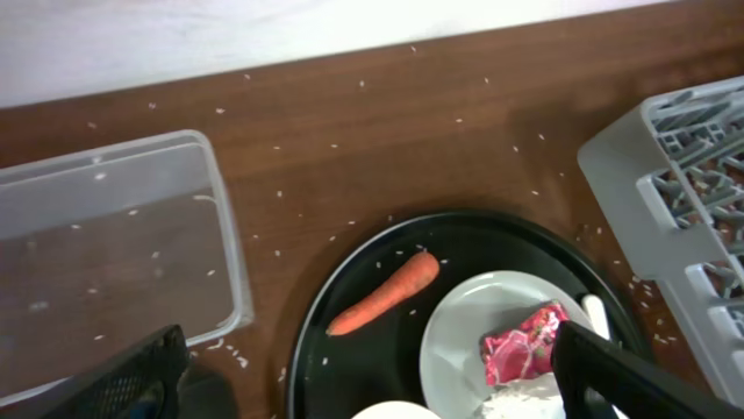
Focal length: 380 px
Should the jaws be shifted right to match up with the round black tray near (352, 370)?
no

hmm, the white plate near (494, 300)... left of my hand or right?
right

Is the red snack wrapper right of the gripper or left of it?
right

Robot self-check: advance 50 cm in gripper direction; still short of the white plate near (494, 300)?
no

Homework: in the wrist camera image, how far above or below the gripper axis is the red snack wrapper?
20.2 cm down

Estimate how far from the lens the round black tray is.
roughly 36.9 cm

Tool tip moves 10 cm along its heading. Still short of the red snack wrapper afterwards?
yes

